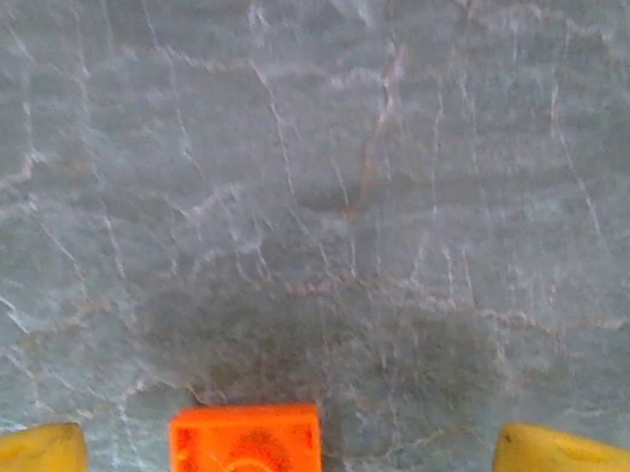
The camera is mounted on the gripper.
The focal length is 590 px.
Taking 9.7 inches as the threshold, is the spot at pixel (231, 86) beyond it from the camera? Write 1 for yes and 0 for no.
0
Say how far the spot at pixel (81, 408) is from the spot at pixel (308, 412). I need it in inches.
approx 2.2 inches
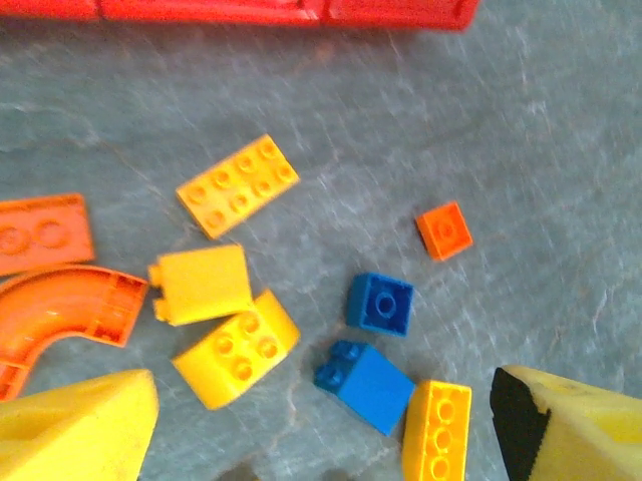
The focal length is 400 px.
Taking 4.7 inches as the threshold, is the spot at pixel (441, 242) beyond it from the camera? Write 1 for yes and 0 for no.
1
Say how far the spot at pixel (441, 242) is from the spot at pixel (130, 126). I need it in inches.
approx 8.1 inches
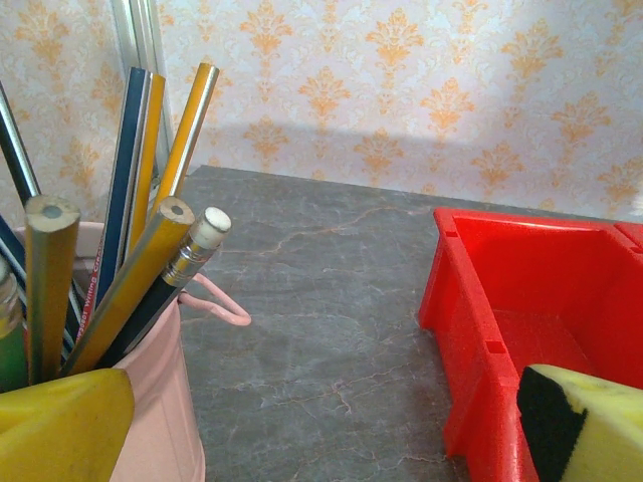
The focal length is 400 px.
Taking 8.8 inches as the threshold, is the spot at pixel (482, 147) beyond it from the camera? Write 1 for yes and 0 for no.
1
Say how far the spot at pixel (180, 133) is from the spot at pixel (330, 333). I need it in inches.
approx 7.0 inches
